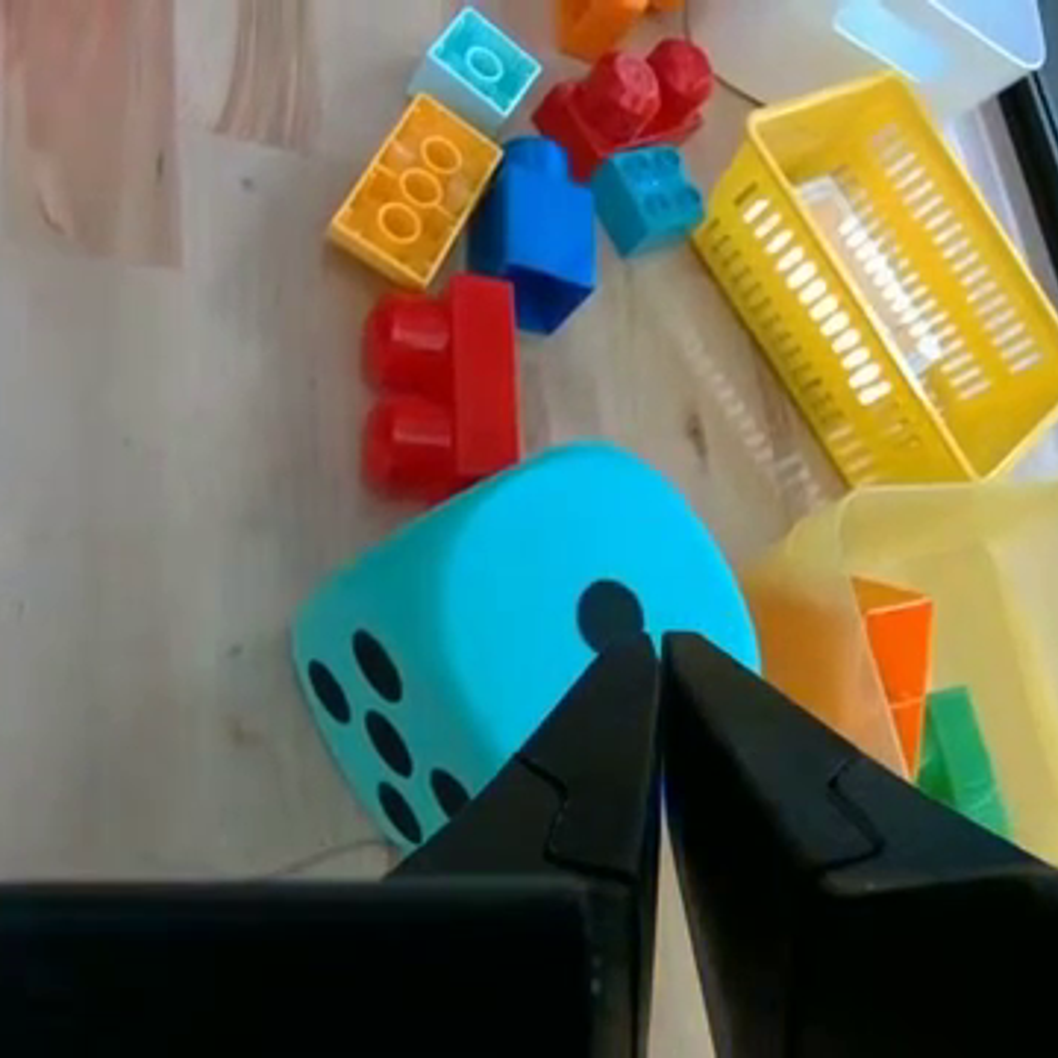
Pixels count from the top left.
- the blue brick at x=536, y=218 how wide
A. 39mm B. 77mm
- A.
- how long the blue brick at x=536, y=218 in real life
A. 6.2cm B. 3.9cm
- A.
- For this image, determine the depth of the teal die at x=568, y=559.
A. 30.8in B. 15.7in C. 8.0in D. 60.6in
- C.
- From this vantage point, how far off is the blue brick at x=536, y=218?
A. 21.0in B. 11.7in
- B.
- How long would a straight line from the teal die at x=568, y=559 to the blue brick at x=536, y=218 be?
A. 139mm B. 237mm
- A.
